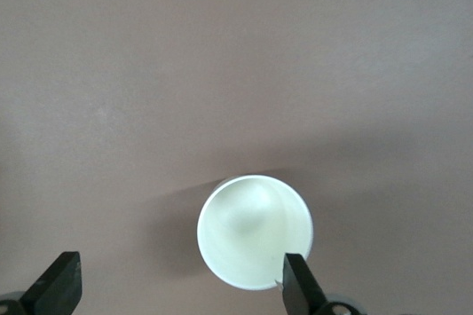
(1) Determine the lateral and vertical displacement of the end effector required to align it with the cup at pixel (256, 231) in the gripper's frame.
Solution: 5.7 centimeters to the right, then 3.0 centimeters down
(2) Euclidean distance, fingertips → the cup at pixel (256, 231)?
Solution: 15.3 centimeters
